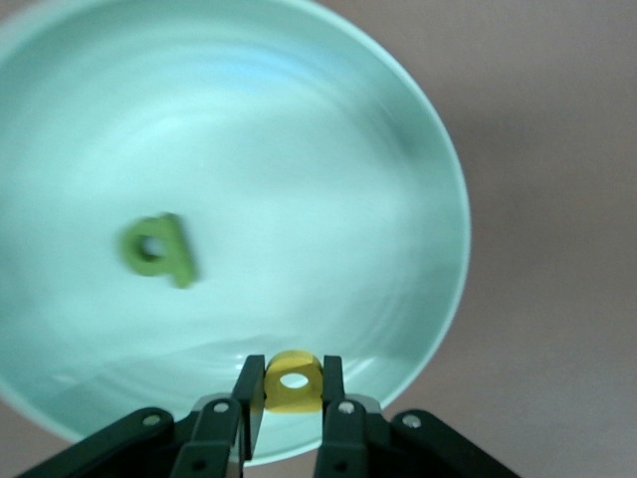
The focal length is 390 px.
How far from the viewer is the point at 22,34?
11.5 centimetres

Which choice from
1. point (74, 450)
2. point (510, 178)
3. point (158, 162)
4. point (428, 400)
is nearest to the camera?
point (74, 450)

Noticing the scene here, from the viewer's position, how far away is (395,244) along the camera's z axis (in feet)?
0.563

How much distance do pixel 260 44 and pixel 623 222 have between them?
19.6 centimetres

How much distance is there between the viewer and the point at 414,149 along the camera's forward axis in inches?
5.94

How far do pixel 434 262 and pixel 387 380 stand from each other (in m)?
0.061

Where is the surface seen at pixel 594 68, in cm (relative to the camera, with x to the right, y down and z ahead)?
(11.9, -7.5, 16.6)

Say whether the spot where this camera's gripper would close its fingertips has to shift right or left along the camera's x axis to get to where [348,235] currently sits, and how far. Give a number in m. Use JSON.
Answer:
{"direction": "right", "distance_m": 0.023}

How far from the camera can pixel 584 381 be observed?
0.231m

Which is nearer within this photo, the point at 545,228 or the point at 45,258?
the point at 45,258

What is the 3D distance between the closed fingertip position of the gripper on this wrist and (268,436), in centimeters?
4.8

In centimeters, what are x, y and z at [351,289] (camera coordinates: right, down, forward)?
(1.4, 2.3, 18.0)

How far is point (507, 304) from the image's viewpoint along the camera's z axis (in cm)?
20.3

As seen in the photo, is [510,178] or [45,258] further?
[510,178]

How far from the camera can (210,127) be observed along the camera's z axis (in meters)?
0.148

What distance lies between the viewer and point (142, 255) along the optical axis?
160mm

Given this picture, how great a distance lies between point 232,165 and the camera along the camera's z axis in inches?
6.08

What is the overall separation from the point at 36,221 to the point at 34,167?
21 millimetres

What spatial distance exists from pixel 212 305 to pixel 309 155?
0.080 meters

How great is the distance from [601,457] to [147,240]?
1.033 feet

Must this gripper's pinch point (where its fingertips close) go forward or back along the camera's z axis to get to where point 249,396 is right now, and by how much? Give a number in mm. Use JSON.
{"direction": "back", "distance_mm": 36}

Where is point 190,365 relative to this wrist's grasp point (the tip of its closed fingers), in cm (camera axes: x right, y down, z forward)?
(-5.2, 0.0, 2.0)

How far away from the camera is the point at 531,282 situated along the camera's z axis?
0.656 ft

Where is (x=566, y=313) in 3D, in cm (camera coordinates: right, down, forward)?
(13.6, 4.0, 21.1)

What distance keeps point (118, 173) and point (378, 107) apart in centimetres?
10.3

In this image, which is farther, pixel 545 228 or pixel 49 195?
pixel 545 228

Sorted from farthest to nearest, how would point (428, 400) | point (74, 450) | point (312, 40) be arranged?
point (428, 400) > point (312, 40) > point (74, 450)
